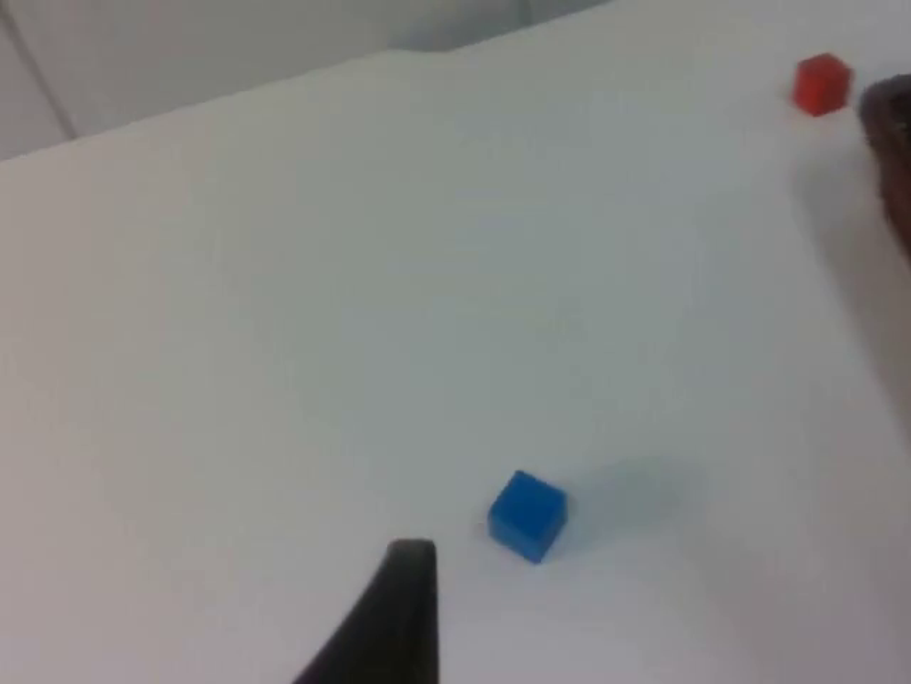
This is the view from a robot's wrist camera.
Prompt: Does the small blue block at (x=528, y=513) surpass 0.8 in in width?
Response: yes

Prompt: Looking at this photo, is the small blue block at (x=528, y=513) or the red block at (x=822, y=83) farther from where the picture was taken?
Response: the red block

